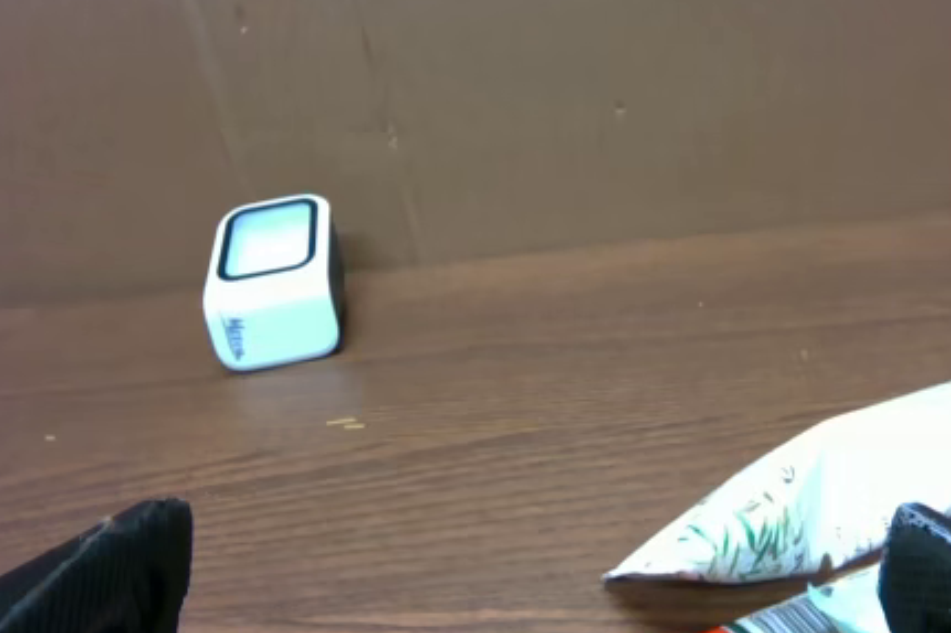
Question: Should the end effector go left or right so it's aligned with the long packet near (938,448)?
Answer: right

